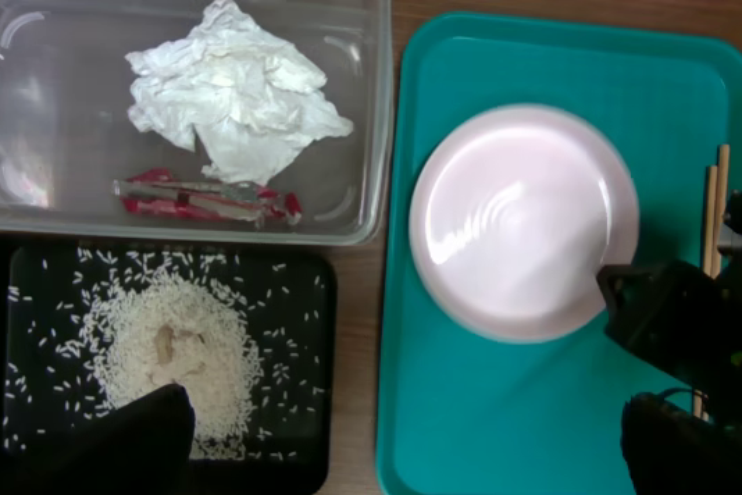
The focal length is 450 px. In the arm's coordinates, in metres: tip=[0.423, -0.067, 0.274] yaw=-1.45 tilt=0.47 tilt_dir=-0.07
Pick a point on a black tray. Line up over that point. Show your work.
Black tray: pixel (11, 257)
Where the gripper would land: (376, 293)
Error right in the picture ≈ -0.285 m
Error up in the picture ≈ 0.028 m
Picture right, in the arm's axes = (cos(yaw), sin(yaw)) = (cos(-1.45), sin(-1.45)) = (0.121, -0.993)
Picture up, in the arm's axes = (-sin(yaw), cos(yaw)) = (0.993, 0.121)
Move = error right * picture right + error up * picture up = -0.285 * (0.121, -0.993) + 0.028 * (0.993, 0.121) = (-0.007, 0.286) m
New position = tip + move = (0.423, -0.067) + (-0.007, 0.286) = (0.416, 0.219) m
Distance to move = sqrt((-0.007)^2 + 0.286^2) = 0.286 m
Lined up before the move (within 0.02 m)? 0.286 >= 0.02, so no
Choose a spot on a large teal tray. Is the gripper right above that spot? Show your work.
Large teal tray: pixel (499, 412)
Where the gripper would land: (376, 293)
Error right in the picture ≈ 0.104 m
Error up in the picture ≈ -0.101 m
Picture right, in the arm's axes = (cos(yaw), sin(yaw)) = (cos(-1.45), sin(-1.45)) = (0.121, -0.993)
Picture up, in the arm's axes = (-sin(yaw), cos(yaw)) = (0.993, 0.121)
Move = error right * picture right + error up * picture up = 0.104 * (0.121, -0.993) + (-0.101) * (0.993, 0.121) = (-0.088, -0.115) m
New position = tip + move = (0.423, -0.067) + (-0.088, -0.115) = (0.335, -0.182) m
Distance to move = sqrt((-0.088)^2 + (-0.115)^2) = 0.145 m
Lined up (within 0.02 m)? 0.145 >= 0.02, so no
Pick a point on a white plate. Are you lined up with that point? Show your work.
White plate: pixel (524, 216)
Where the gripper would land: (376, 293)
Error right in the picture ≈ 0.123 m
Error up in the picture ≈ 0.064 m
Picture right, in the arm's axes = (cos(yaw), sin(yaw)) = (cos(-1.45), sin(-1.45)) = (0.121, -0.993)
Picture up, in the arm's axes = (-sin(yaw), cos(yaw)) = (0.993, 0.121)
Move = error right * picture right + error up * picture up = 0.123 * (0.121, -0.993) + 0.064 * (0.993, 0.121) = (0.078, -0.114) m
New position = tip + move = (0.423, -0.067) + (0.078, -0.114) = (0.501, -0.181) m
Distance to move = sqrt(0.078^2 + (-0.114)^2) = 0.138 m
Lined up (within 0.02 m)? 0.138 >= 0.02, so no
